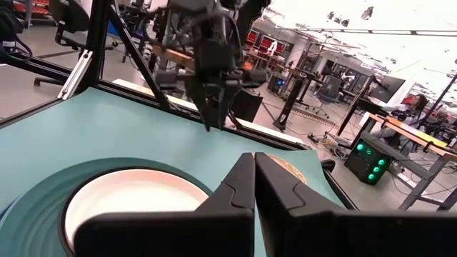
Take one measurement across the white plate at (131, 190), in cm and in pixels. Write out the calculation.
Real size ≈ 16.6 cm
Edges: (65, 219), (186, 180)
Apparent size = √((186 - 65)² + (219 - 180)²) = 127 px
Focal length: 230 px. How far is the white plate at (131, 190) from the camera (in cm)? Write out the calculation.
Depth = focal length · real size / apparent size = 230 · 16.6 / 127 = 30.1 cm
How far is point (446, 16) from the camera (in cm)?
386.6
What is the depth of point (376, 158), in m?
3.004
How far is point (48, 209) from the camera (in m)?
0.255
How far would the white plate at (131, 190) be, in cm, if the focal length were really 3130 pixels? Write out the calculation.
Depth = focal length · real size / apparent size = 3130 · 16.6 / 127 = 409.1 cm
